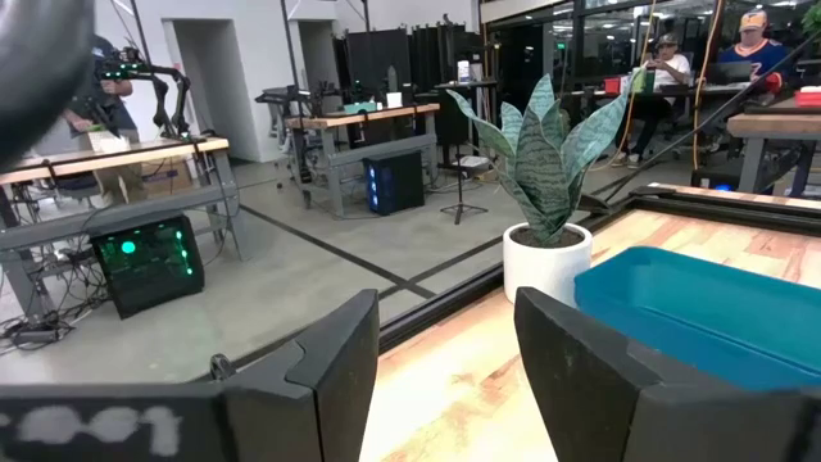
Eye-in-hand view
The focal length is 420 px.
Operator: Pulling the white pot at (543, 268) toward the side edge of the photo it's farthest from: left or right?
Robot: left
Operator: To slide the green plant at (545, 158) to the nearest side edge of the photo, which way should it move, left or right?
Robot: right
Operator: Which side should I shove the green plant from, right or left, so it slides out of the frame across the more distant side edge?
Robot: right
